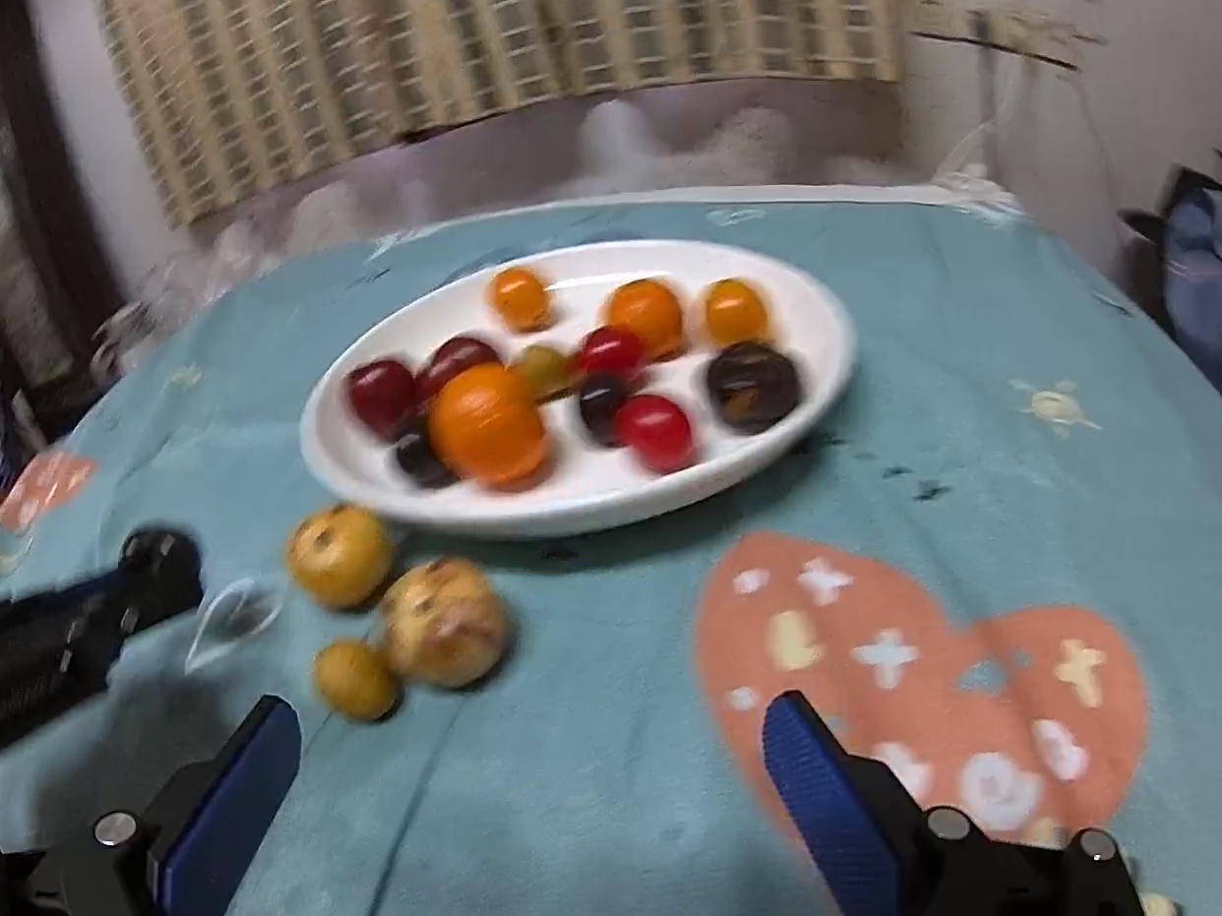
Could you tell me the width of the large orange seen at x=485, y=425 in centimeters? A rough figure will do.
4

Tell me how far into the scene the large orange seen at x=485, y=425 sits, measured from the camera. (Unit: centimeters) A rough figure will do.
22

